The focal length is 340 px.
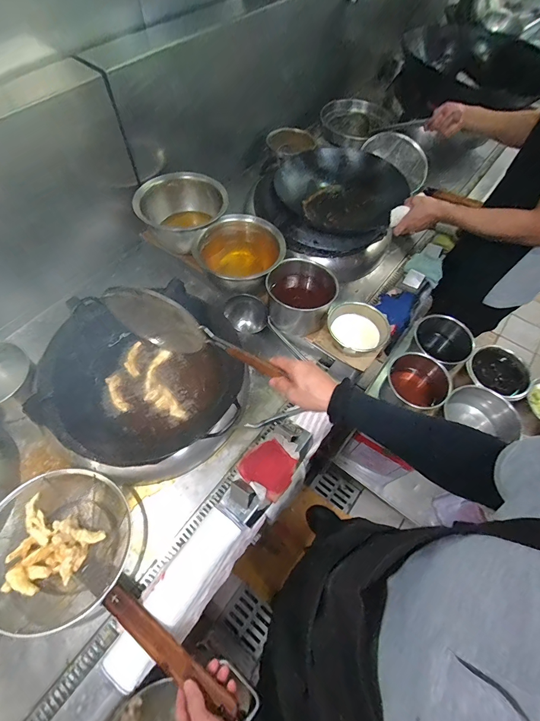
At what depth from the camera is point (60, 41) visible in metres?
0.958

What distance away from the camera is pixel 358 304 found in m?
0.957

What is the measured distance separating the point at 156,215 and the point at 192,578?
3.294ft

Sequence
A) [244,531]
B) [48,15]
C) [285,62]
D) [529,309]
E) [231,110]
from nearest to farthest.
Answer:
1. [244,531]
2. [48,15]
3. [285,62]
4. [231,110]
5. [529,309]

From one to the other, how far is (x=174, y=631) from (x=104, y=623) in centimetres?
18.4

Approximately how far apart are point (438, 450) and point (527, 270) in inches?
28.84

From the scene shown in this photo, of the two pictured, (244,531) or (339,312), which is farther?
(339,312)

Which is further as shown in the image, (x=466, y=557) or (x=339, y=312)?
(x=339, y=312)

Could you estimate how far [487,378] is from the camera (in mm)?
890

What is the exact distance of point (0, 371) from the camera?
0.887 metres

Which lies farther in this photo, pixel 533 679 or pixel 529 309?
pixel 529 309

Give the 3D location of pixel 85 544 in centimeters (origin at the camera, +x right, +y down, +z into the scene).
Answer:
(-40.0, 40.0, 72.7)

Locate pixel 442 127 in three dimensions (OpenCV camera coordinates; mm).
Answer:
(638, -858, 1237)

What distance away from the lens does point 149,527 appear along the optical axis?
792 mm

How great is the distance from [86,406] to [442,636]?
787 mm

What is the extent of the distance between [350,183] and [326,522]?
4.387 ft

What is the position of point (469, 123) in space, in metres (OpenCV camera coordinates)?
(0.664, -0.791, 1.119)

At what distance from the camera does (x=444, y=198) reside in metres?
1.278

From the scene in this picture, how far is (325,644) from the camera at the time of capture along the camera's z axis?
0.397 metres

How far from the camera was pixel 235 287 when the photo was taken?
942mm

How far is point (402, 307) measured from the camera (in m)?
1.077

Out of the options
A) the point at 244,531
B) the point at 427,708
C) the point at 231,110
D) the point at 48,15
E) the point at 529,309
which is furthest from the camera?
the point at 529,309

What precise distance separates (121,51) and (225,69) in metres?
0.409
